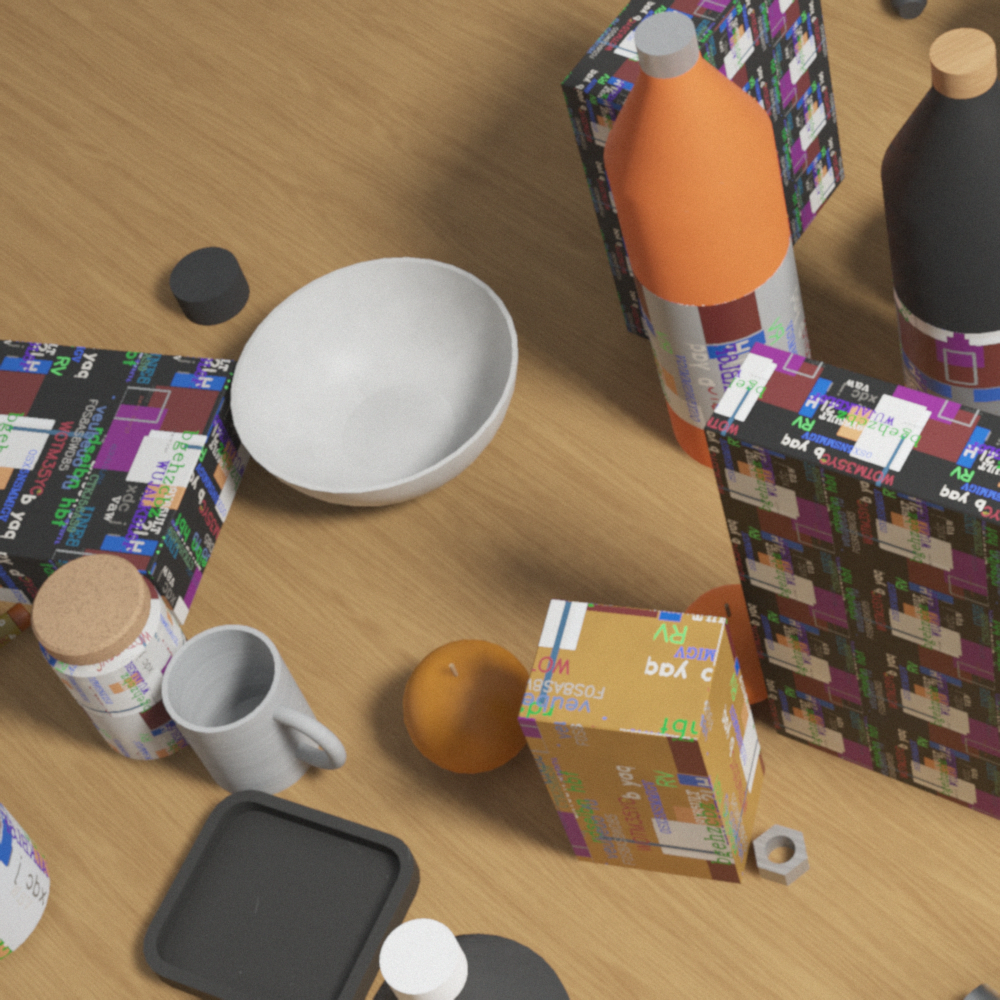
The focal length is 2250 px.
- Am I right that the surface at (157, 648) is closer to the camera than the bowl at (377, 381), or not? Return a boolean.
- True
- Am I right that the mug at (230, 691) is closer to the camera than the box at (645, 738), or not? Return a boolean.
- False
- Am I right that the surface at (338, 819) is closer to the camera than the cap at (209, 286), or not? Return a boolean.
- True
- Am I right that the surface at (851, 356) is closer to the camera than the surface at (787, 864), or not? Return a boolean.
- False
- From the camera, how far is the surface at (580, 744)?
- 1.08 metres.
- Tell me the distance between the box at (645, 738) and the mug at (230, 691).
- 0.32 metres.
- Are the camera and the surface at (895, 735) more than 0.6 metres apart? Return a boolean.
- True
